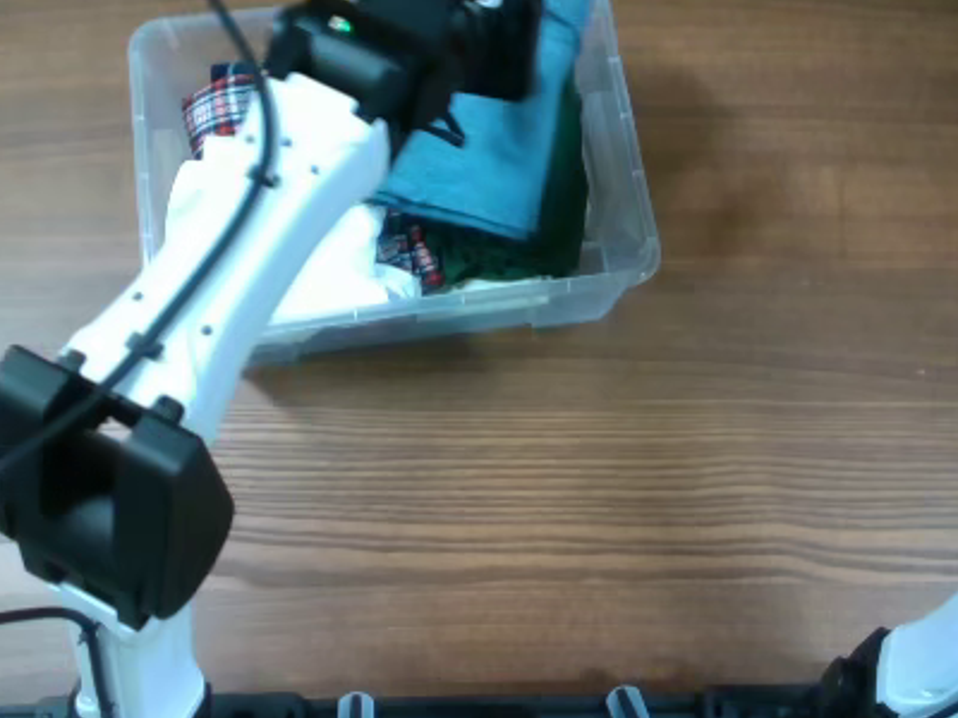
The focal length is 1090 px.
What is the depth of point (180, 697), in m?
0.656
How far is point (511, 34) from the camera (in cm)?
68.0
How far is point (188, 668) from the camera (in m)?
0.653
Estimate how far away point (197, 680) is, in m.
0.674
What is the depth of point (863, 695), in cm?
69.7
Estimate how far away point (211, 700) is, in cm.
70.4
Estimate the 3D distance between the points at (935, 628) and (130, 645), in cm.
45.4
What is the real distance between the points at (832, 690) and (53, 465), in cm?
51.3
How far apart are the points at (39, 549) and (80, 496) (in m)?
0.033
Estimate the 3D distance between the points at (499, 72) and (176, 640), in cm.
39.0
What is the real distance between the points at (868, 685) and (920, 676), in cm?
6.1
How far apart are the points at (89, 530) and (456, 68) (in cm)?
28.9
